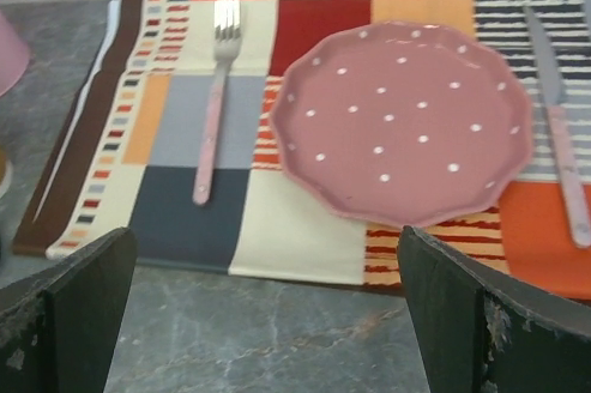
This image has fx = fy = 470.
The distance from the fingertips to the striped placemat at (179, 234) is 8.7 inches.
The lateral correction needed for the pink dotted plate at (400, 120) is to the right.
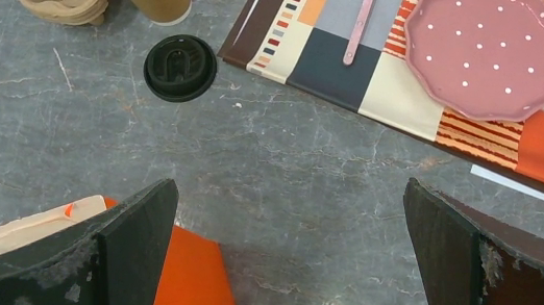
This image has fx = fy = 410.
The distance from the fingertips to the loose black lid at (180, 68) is 15.0 inches.
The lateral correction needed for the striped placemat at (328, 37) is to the right.
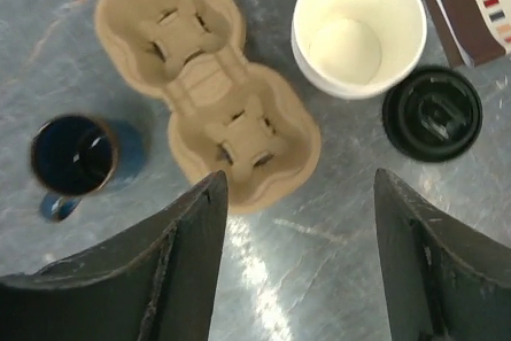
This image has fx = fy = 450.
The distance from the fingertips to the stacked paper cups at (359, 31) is 10.5 inches.
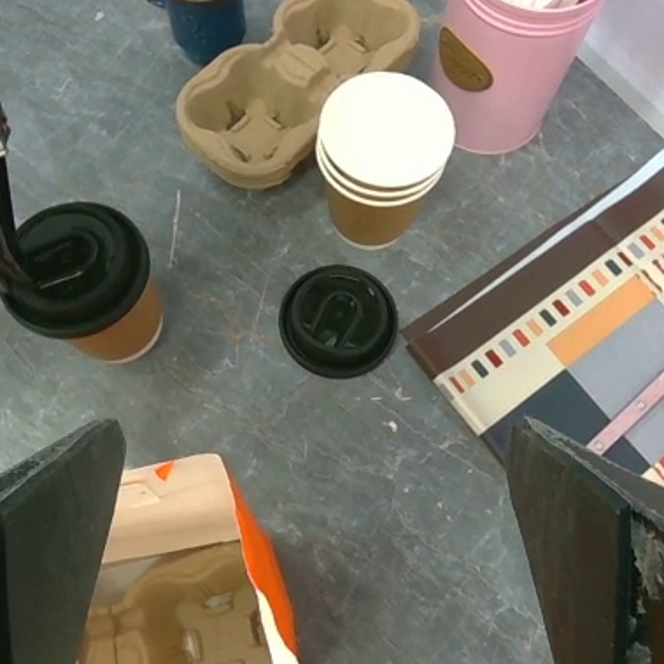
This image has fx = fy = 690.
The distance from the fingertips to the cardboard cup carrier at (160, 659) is 13.0 inches.
